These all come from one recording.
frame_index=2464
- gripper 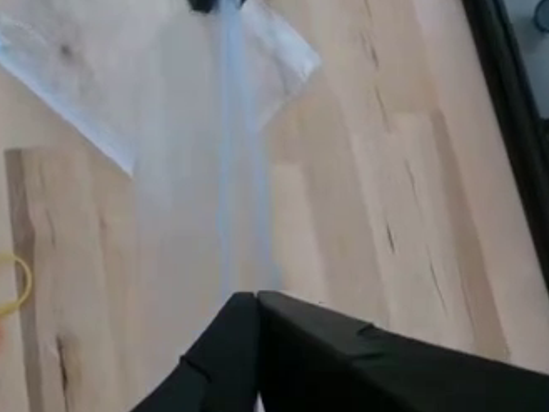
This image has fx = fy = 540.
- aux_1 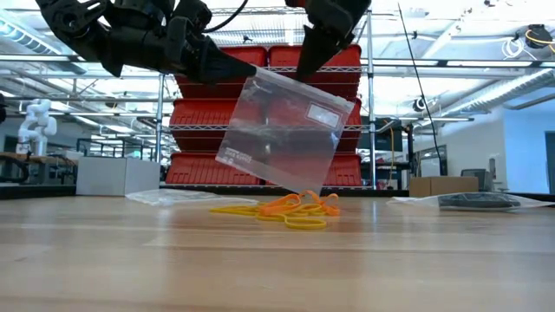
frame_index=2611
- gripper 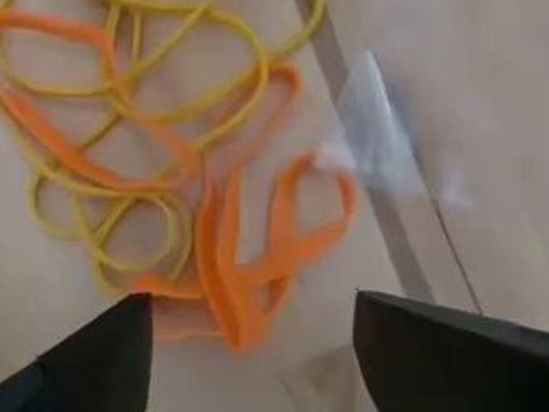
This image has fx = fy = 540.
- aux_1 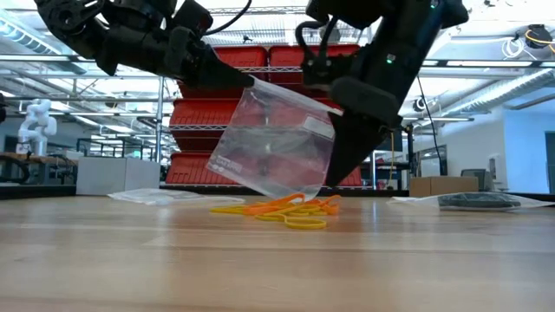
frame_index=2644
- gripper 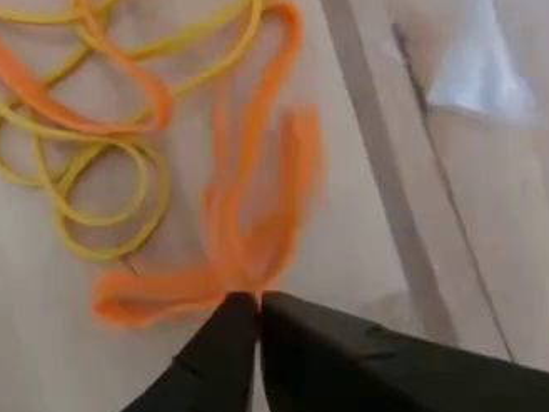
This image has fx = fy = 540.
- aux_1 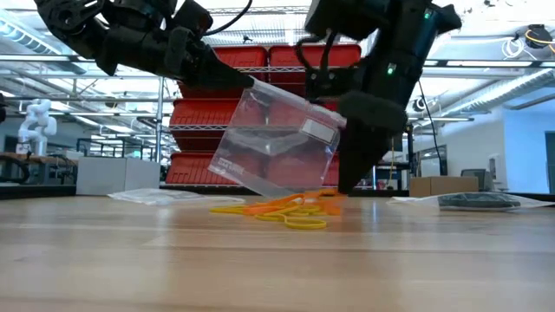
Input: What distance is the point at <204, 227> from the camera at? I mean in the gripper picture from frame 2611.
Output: Around 135 millimeters.
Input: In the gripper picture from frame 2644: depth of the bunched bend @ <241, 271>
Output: Around 128 millimeters.
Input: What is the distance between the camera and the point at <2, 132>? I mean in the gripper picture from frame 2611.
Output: Around 131 millimeters.
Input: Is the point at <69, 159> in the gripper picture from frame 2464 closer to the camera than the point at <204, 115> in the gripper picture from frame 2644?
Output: No.
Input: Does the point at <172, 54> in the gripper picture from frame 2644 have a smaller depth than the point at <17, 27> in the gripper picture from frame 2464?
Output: Yes.
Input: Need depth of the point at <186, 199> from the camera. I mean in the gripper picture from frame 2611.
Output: Around 136 millimeters.
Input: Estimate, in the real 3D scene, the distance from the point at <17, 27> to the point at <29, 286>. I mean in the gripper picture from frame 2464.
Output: Around 146 millimeters.
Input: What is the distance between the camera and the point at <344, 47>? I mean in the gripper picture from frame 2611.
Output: Around 158 millimeters.
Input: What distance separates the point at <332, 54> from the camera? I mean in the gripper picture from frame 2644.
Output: Around 138 millimeters.
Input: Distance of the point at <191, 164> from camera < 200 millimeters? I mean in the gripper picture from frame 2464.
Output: No.
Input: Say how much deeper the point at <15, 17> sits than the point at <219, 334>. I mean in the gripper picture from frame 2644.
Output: Around 36 millimeters.
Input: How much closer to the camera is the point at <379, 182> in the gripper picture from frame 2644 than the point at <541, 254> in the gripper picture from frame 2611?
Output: 24 millimeters.
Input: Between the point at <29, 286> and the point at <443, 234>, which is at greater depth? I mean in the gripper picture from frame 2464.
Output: The point at <443, 234>.
